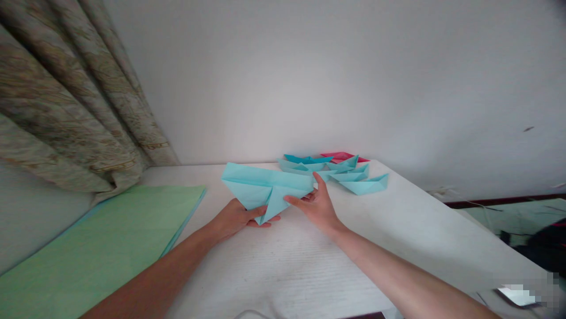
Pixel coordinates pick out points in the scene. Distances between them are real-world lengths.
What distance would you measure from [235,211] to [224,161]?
47.6 cm

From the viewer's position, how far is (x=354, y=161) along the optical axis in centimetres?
50.4

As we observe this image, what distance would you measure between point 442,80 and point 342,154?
2.928ft

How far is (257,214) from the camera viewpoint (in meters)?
0.271

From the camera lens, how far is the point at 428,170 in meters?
0.928

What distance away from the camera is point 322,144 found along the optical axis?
68.6 cm

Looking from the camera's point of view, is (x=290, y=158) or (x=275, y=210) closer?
(x=275, y=210)

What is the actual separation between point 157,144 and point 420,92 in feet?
4.227

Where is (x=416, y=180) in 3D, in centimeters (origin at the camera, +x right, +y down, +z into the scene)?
(93.2, 23.0, 93.0)

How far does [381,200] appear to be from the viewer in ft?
1.252

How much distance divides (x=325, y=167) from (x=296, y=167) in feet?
0.364

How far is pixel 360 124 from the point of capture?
71.4cm

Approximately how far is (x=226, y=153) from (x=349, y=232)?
612mm

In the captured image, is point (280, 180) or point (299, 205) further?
point (280, 180)

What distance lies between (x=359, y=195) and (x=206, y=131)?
0.724 meters

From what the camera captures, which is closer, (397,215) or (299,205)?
(299,205)

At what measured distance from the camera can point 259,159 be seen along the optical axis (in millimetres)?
671

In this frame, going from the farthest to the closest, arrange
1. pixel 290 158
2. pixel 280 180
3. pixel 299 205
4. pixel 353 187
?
pixel 290 158 → pixel 353 187 → pixel 280 180 → pixel 299 205

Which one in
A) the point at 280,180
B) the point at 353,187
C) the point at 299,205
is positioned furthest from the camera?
the point at 353,187

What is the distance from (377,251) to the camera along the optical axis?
224 millimetres

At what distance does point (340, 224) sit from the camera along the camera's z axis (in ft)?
0.833

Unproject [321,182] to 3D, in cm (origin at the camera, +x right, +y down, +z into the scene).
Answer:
(9.7, 8.3, 31.3)

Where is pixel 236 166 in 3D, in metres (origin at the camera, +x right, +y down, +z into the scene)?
(-0.084, 0.029, 0.274)
